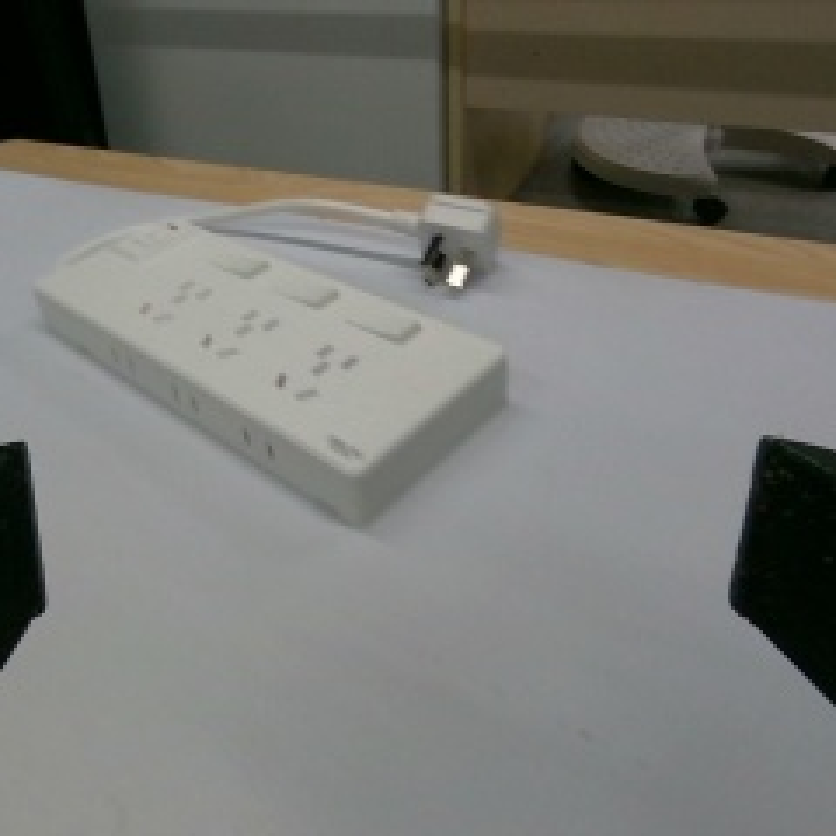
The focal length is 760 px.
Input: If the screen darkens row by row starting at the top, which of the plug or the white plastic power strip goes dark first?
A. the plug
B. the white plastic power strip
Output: A. the plug
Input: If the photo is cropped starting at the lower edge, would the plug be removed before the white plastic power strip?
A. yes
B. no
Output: B. no
